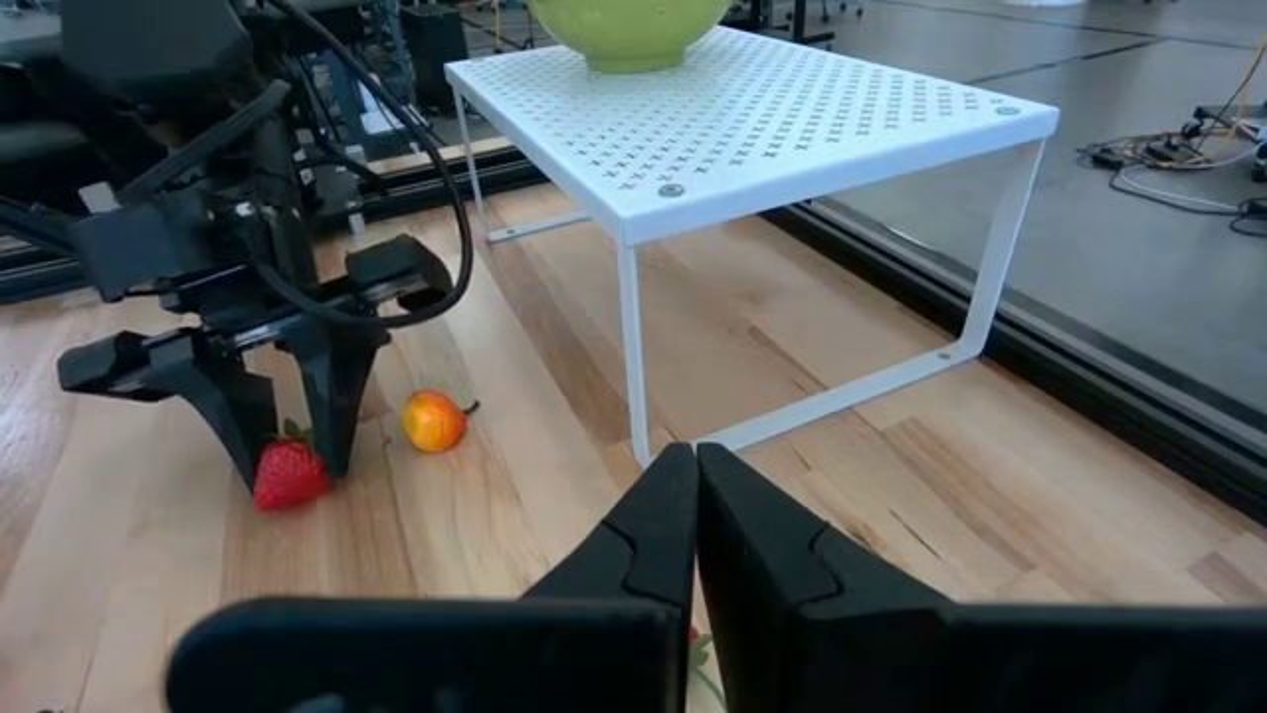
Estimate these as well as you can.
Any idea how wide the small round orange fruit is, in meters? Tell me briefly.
I'd estimate 0.03 meters.
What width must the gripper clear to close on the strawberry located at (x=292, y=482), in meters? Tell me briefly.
Close to 0.03 meters.
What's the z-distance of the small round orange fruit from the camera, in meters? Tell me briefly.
Roughly 0.33 meters.
